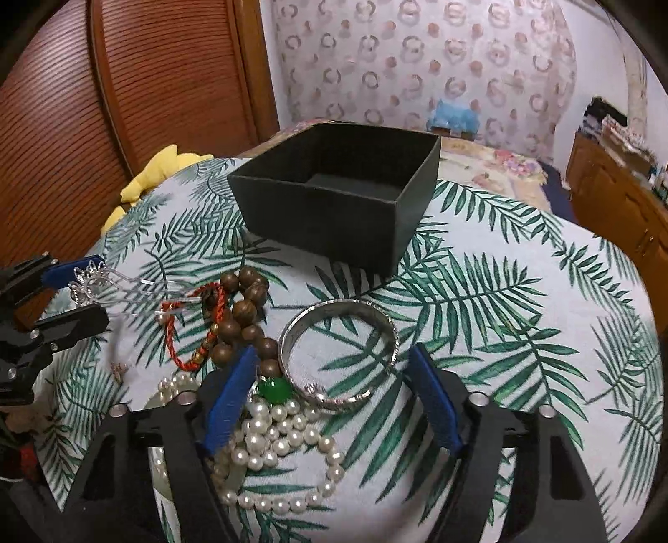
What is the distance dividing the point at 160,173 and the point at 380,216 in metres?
0.683

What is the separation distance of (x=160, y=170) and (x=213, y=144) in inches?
21.90

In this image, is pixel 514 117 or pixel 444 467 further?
pixel 514 117

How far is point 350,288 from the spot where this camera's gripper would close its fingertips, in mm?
45

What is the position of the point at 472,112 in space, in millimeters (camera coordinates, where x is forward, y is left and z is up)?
(1340, -998, 1206)

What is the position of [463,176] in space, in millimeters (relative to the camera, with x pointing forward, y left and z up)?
(812, -484, 391)

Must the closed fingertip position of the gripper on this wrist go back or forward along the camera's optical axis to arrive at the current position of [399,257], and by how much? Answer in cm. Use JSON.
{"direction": "forward", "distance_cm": 3.0}

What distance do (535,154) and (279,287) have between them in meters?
2.095

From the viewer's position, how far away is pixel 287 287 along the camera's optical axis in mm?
166

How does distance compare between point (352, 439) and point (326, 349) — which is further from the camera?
point (326, 349)

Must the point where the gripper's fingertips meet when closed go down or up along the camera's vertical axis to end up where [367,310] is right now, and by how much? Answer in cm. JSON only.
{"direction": "up", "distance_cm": 2.0}

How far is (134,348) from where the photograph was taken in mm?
144

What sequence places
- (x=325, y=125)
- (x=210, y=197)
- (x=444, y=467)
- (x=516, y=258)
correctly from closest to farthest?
(x=444, y=467) < (x=516, y=258) < (x=325, y=125) < (x=210, y=197)

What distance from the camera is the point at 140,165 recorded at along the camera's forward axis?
2.226 feet

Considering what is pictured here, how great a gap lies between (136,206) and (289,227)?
32.2 cm

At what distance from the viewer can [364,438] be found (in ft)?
0.335

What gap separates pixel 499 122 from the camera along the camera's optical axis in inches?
50.46

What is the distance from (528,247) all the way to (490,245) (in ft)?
0.129

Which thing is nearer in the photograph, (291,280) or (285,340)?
(285,340)

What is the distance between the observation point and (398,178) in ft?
0.732

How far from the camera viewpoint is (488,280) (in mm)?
150

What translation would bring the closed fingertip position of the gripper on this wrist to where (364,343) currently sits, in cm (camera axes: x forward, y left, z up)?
(0.5, -1.6, 0.4)

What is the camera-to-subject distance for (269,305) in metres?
0.159

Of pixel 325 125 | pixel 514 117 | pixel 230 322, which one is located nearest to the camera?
pixel 230 322

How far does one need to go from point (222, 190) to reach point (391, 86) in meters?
1.871

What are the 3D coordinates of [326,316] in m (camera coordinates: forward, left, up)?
(0.148, 0.004, -0.020)

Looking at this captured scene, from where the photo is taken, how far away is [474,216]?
194 millimetres
